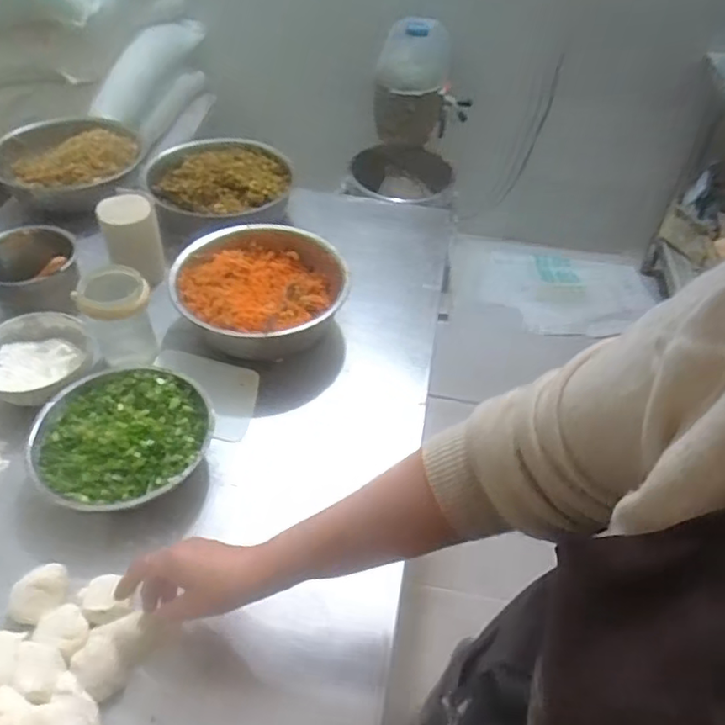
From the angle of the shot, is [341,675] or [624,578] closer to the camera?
[624,578]

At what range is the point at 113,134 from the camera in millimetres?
1142

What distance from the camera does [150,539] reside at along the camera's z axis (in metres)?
0.68

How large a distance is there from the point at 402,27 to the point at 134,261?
1177mm

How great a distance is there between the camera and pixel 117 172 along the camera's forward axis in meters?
1.09

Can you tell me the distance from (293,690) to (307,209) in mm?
820

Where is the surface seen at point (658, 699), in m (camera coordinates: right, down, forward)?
(0.110, 0.125, 0.230)

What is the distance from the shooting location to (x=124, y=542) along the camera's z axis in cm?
67.0

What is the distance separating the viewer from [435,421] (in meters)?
1.81

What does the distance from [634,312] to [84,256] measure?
1.74 meters

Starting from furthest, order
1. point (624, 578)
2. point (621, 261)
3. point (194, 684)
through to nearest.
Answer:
point (621, 261)
point (194, 684)
point (624, 578)

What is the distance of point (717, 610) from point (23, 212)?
1.15 meters

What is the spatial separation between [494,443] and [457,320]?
167.0 cm

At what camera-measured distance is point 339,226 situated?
3.643 feet

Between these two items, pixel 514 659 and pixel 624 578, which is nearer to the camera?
pixel 624 578

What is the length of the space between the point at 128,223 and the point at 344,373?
38.1 centimetres

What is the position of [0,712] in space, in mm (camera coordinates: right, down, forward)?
(-304, 294, 520)

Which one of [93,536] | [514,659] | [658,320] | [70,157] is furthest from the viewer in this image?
[70,157]

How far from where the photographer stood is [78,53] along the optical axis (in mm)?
1503

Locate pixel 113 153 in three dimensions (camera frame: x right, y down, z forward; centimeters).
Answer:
(-44.6, -37.4, 111.1)

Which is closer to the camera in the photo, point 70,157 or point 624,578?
point 624,578

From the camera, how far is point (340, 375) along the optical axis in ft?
2.91

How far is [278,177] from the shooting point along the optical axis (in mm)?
1083
